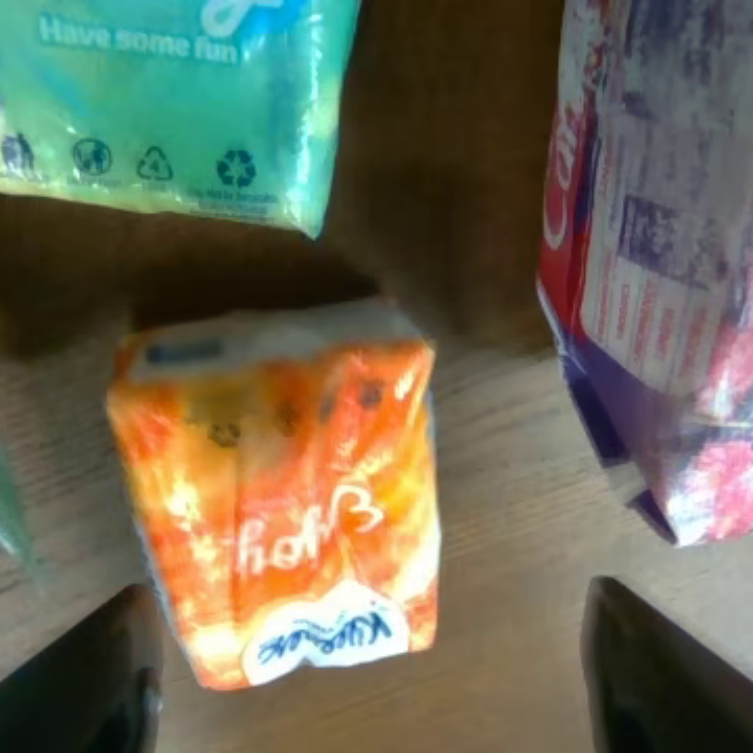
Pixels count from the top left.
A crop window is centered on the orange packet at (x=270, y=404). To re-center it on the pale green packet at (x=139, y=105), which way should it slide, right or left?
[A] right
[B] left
[B] left
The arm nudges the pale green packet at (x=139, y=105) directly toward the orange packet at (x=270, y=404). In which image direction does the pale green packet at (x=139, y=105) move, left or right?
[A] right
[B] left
[A] right
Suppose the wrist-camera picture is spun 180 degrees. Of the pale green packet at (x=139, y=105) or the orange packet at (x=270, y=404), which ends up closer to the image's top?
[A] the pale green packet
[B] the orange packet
[B] the orange packet
